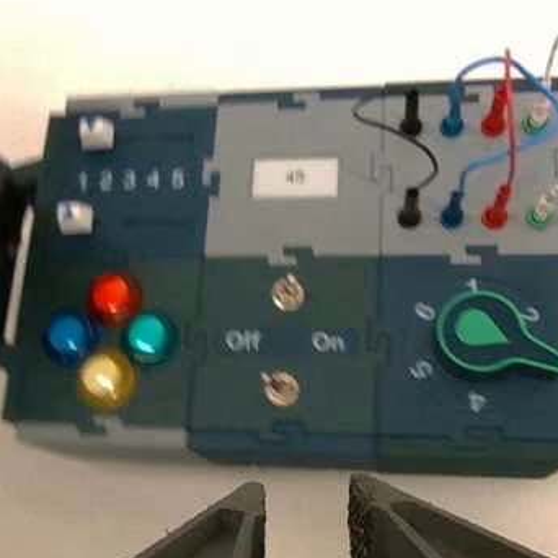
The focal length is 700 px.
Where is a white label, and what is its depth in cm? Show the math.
Location: (294, 180)
Endpoints: (252, 177), (336, 177)
Span in the image = 336 - 252 = 84 px
Actual span ≈ 4.9 cm
Depth = focal length × actual span / span in the image = 700 × 4.9 / 84 = 40.8 cm
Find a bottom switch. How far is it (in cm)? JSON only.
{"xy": [281, 390], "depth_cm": 37.0}
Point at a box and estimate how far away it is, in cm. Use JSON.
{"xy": [294, 431], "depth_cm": 36.4}
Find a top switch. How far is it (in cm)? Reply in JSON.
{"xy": [287, 296], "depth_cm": 38.2}
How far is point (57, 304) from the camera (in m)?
0.41
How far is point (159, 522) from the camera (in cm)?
45.2
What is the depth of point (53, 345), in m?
0.39
